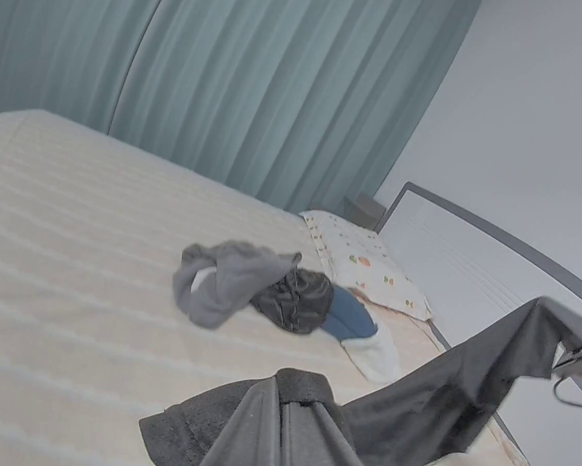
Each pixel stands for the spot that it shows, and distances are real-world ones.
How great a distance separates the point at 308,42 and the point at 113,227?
140.3 centimetres

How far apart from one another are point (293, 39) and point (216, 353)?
156.5 centimetres

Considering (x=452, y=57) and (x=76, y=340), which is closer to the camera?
(x=76, y=340)

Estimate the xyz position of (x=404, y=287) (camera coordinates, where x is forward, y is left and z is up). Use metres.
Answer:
(0.925, -0.416, -0.194)

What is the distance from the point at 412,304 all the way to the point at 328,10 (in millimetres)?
1565

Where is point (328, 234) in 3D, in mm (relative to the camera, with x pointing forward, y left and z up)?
(1122, -157, -6)

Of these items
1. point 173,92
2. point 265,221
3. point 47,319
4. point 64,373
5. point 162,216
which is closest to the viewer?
point 64,373

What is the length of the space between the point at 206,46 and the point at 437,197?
1.42 m

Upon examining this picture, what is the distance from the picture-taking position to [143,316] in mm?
381

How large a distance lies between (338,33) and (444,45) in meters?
0.73

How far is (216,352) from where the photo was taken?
0.40 m

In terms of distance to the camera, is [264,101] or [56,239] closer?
[56,239]

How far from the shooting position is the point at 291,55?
134.3 cm

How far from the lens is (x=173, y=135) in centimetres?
141.6

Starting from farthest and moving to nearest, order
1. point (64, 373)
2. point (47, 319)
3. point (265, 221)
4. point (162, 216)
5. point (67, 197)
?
point (265, 221)
point (162, 216)
point (67, 197)
point (47, 319)
point (64, 373)

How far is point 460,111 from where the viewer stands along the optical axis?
1255 millimetres

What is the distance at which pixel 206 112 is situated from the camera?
4.591 ft

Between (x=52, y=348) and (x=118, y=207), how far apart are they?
0.46 metres

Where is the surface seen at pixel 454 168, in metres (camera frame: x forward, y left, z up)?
(1.162, -0.782, 0.314)

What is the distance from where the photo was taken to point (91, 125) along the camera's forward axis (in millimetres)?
1301

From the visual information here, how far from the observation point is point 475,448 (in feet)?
1.41

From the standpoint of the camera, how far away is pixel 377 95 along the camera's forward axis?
1520 millimetres

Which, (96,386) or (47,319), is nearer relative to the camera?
(96,386)
